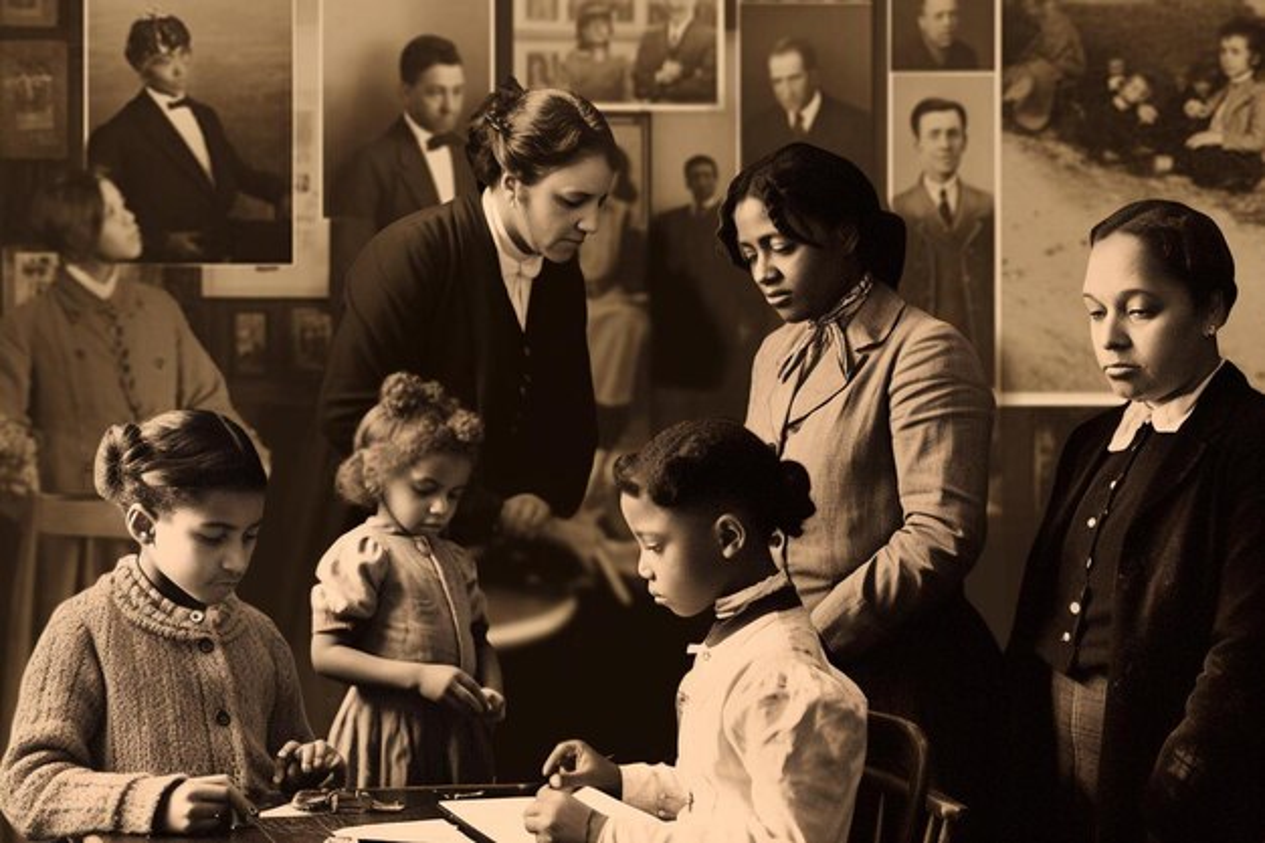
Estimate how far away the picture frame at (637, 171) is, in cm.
411.3
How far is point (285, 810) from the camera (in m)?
2.379
